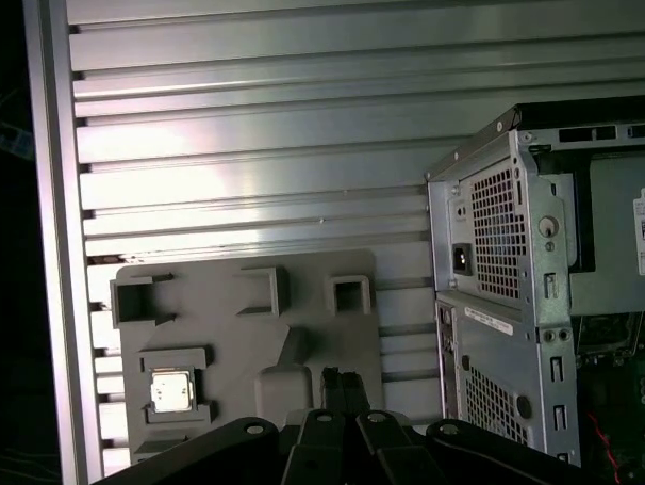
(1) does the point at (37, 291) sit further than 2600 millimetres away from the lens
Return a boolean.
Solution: False
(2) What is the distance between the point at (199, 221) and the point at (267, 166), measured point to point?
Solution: 75 millimetres.
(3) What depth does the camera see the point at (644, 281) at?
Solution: 204 millimetres.
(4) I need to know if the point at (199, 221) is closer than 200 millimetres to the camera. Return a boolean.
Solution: False
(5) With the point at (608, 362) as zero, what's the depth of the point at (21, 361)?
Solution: 853 millimetres.
